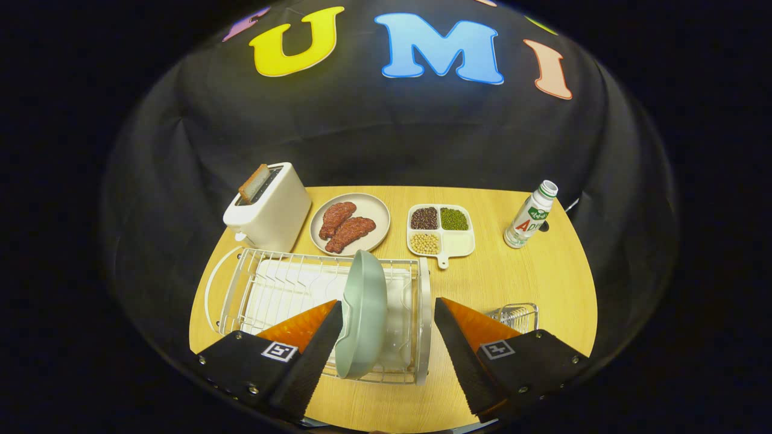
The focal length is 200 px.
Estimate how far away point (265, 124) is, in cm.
45.7
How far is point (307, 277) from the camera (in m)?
0.374
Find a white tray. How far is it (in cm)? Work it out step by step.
Position in the image: (443, 235)
Edge pixels: (406, 236), (474, 236)
Size in pixels = 474 - 406 = 68 px
Real size ≈ 15.8 cm
Distance from the camera = focal length · real size / size in pixels = 200 · 15.8 / 68 = 46.5 cm
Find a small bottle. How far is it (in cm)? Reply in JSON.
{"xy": [531, 216], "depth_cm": 32.3}
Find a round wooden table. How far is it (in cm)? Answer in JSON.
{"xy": [531, 283], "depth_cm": 34.0}
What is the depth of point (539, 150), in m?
0.503
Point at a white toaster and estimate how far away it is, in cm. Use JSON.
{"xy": [271, 211], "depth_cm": 35.8}
